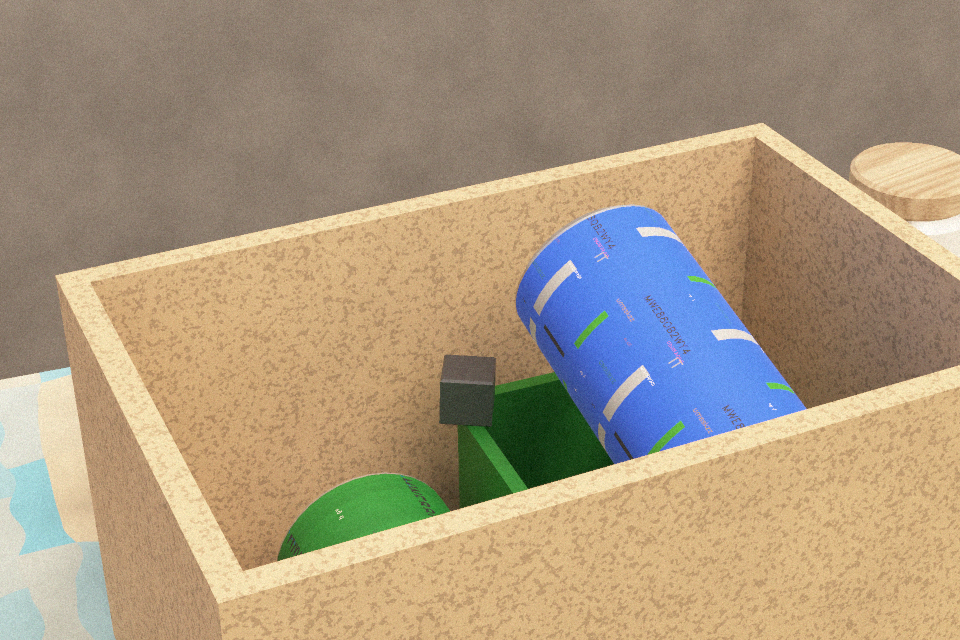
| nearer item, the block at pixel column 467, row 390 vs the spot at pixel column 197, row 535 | The spot at pixel column 197, row 535 |
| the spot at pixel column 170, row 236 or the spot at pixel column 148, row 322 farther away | The spot at pixel column 170, row 236 |
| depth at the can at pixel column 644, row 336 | 0.588 meters |
